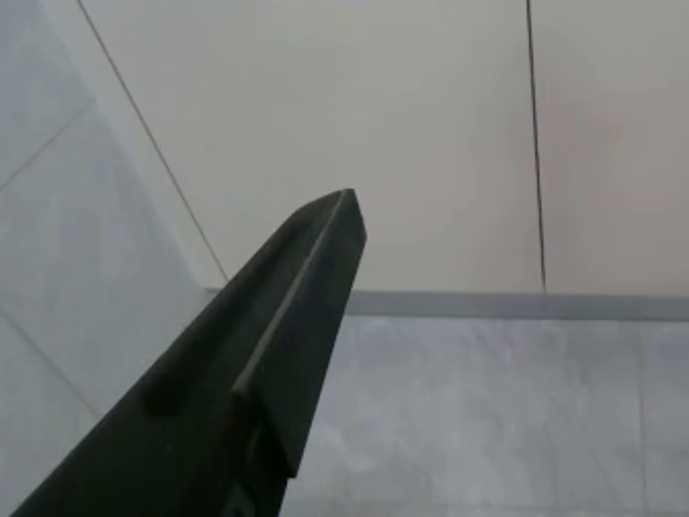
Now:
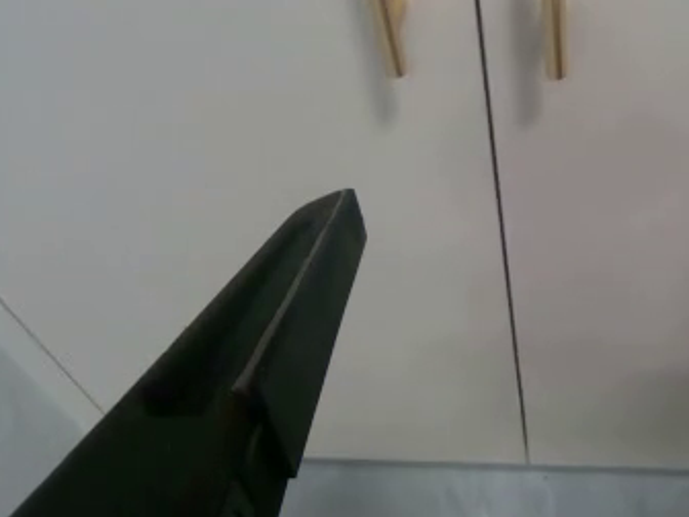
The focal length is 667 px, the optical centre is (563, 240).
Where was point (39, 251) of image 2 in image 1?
[201, 74]
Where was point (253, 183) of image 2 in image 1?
[361, 15]
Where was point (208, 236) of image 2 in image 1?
[323, 61]
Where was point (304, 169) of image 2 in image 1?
[398, 3]
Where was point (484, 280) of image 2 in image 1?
[517, 101]
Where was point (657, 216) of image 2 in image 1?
[640, 44]
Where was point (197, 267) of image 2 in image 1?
[312, 89]
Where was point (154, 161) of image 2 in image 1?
out of view
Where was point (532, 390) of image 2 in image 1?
[548, 211]
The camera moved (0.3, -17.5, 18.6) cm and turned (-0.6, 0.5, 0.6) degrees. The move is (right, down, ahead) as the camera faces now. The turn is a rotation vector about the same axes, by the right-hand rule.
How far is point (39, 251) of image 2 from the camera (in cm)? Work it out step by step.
Same point in image 1: (201, 74)
Lens distortion: too large to triangulate
Estimated depth ≈ 46.3 cm
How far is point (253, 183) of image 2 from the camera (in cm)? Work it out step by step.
Same point in image 1: (361, 15)
Lens distortion: small
Without the rotation = (361, 15) rotated by (0.6, -0.5, -0.6) degrees = (351, 9)
Shift in y = 9 - 183 = -174 px
Pixels from centre = 9 - 240 = -231 px
Depth = (focal length · move down - pixels from centre · move ahead) / shift = (667 · (-17.5) - (-231) · 18.6) / (-174) = (-11672.5 - (-4296.6)) / (-174) = -7375.9 / (-174) = 42.4 cm
